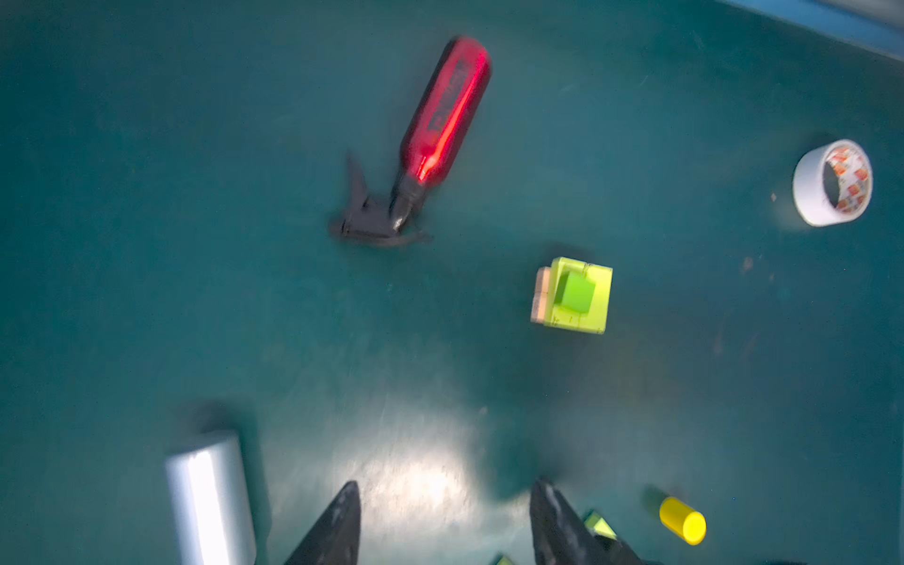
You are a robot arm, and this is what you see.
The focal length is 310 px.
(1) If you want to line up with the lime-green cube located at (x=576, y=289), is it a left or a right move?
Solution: Should be right.
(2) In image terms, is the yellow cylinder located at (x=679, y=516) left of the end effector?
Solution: no
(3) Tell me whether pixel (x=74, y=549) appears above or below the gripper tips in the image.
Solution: Pixel (x=74, y=549) appears below the gripper tips in the image.
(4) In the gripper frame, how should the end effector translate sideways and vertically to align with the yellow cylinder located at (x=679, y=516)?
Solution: Move 10.2 inches to the right and 10.1 inches down.
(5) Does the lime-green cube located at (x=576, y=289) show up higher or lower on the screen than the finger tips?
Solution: In the shot, the lime-green cube located at (x=576, y=289) appears higher than the finger tips.
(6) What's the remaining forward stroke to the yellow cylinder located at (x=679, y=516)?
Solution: Around 5.8 inches to go.
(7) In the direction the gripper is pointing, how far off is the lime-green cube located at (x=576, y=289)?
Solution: Roughly 8.3 inches.
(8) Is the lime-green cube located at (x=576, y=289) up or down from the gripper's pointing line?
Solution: In the gripper's frame, the vertical direction toward the lime-green cube located at (x=576, y=289) is down.
